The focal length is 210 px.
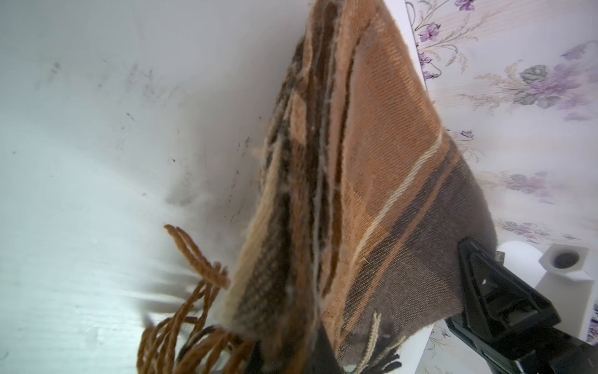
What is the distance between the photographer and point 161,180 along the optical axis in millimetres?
121

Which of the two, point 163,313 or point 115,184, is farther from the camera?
point 163,313

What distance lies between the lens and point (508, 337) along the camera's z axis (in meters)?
0.181

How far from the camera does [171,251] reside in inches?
5.24

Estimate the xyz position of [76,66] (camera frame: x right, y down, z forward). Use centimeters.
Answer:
(-9.8, -4.9, 9.3)

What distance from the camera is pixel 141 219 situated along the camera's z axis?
11.9 centimetres

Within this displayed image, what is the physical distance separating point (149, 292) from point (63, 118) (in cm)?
9.8

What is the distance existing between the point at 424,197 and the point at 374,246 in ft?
0.203

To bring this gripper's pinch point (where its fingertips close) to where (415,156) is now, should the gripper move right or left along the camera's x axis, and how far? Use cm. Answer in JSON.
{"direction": "right", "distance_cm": 9.4}

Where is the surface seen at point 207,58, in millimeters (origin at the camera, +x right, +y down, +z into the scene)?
(-52, -69, 123)

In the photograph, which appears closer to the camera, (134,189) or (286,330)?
(286,330)

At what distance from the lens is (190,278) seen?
5.66 inches

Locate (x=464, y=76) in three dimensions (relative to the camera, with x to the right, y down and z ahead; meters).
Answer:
(0.228, -0.137, 0.282)

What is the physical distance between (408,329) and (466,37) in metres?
0.309

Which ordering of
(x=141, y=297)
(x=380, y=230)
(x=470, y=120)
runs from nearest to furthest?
(x=141, y=297)
(x=380, y=230)
(x=470, y=120)

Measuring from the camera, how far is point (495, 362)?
0.608 feet

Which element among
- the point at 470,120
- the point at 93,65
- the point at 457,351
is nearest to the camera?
the point at 93,65

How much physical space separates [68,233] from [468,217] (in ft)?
0.963

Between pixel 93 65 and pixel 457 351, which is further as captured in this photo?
pixel 457 351

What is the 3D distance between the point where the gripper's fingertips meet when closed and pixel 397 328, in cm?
15.7

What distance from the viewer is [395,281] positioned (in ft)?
0.606

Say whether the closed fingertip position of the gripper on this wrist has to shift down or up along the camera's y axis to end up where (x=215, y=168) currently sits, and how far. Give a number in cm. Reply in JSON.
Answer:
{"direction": "up", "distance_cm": 6.0}

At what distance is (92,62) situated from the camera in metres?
0.095

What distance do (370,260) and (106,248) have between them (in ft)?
0.567

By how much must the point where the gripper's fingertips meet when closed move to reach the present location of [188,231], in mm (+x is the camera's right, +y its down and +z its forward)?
(-71, -22, 42)

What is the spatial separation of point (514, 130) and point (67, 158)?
19.38 inches

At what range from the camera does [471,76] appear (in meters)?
0.278
